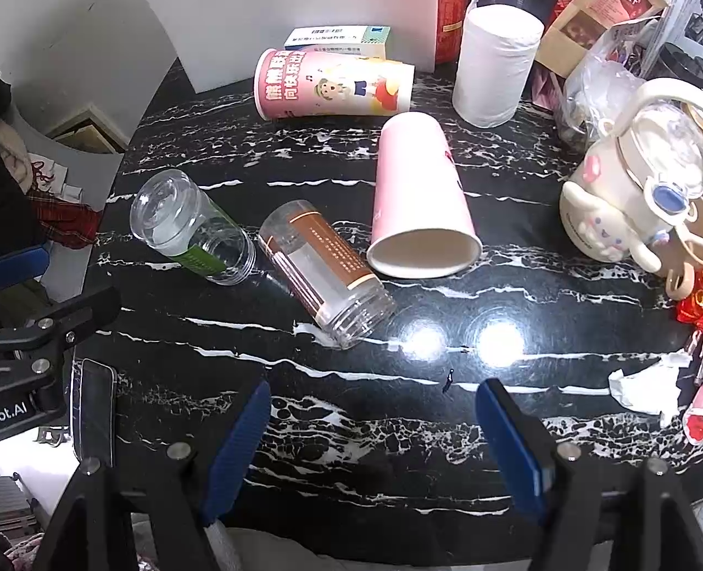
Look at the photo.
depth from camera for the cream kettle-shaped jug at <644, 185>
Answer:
about 0.16 m
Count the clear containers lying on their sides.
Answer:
Two clear containers
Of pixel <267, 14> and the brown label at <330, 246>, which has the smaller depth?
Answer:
the brown label at <330, 246>
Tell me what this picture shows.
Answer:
Black gripper parts with blue pads frame a dark tabletop holding clear containers, pink paper cups, a white roll, a cream-coloured jug and assorted clutter.
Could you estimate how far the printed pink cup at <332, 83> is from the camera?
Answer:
about 0.31 m
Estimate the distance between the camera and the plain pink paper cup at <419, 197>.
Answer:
about 0.24 m
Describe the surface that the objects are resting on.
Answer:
They are on a glossy black surface with white marble-like veins.
